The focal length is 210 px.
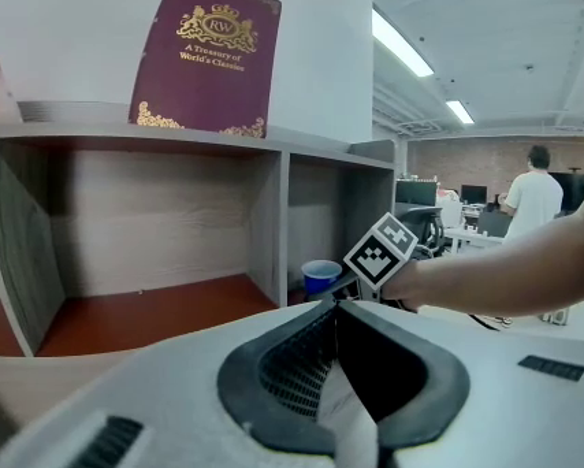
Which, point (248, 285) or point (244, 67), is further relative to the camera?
point (248, 285)

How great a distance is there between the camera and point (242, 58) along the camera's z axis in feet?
0.659

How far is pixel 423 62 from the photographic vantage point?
126.2cm

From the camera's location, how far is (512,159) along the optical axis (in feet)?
8.040

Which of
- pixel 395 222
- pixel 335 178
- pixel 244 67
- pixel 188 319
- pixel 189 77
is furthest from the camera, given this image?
pixel 335 178

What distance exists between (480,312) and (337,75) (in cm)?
54.5

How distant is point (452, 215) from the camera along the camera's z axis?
1889mm

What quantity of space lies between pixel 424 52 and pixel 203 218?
9.596 feet

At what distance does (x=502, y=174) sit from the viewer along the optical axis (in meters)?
2.655

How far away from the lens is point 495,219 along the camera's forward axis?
1.430 m

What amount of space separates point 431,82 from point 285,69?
3.256m

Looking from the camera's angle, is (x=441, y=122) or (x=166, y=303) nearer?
(x=166, y=303)

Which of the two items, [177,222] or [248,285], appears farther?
[248,285]

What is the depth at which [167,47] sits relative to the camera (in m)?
0.164

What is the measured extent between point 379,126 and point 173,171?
4418 millimetres

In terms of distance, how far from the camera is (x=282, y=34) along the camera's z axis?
0.300 meters

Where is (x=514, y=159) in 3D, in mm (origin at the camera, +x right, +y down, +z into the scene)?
(4308, -1308, 2413)

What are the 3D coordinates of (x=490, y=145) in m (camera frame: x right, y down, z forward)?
(3.930, -1.660, 2.696)

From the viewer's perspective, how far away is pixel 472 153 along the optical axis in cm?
298.8

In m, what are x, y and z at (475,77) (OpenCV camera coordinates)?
(2.470, -2.118, 1.617)

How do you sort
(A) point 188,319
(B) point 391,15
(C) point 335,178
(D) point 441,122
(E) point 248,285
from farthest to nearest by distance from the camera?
(D) point 441,122, (B) point 391,15, (C) point 335,178, (E) point 248,285, (A) point 188,319

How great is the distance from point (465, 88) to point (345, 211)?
356.2 cm

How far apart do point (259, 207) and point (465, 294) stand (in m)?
0.306
